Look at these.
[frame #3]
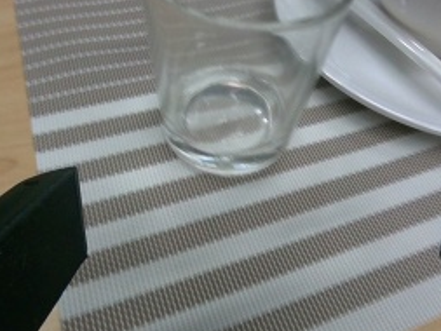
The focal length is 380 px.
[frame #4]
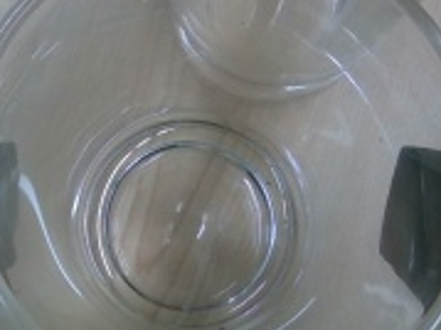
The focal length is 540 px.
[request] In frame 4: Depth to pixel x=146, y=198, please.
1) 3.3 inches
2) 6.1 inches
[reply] 2)
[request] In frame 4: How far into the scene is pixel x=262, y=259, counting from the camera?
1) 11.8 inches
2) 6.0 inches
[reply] 2)
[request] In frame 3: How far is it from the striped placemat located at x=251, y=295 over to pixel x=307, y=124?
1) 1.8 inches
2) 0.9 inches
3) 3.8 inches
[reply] 3)
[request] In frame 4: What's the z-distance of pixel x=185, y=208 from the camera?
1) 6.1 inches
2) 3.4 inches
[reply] 1)
